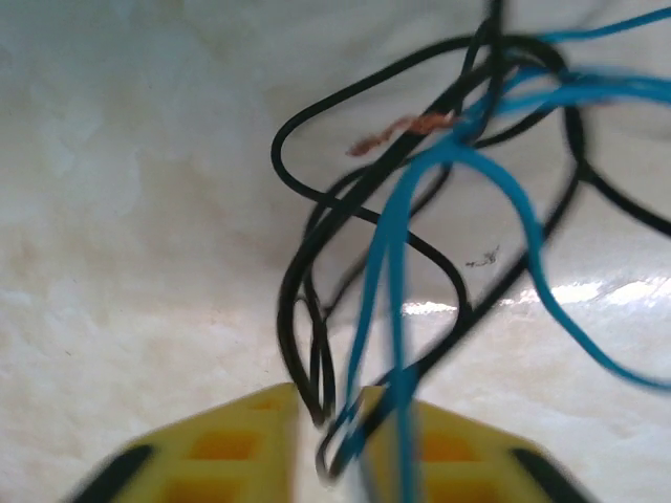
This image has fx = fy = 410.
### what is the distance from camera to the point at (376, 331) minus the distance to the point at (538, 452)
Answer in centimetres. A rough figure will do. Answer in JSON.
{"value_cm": 6}

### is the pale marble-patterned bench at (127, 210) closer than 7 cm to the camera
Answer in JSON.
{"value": false}

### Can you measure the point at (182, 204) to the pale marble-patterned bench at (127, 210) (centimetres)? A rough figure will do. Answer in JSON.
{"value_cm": 2}

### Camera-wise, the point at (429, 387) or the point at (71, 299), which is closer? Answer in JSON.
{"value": "point at (429, 387)"}

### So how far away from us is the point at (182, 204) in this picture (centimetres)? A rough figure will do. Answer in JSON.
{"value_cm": 13}

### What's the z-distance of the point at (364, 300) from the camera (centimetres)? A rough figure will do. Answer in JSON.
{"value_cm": 12}

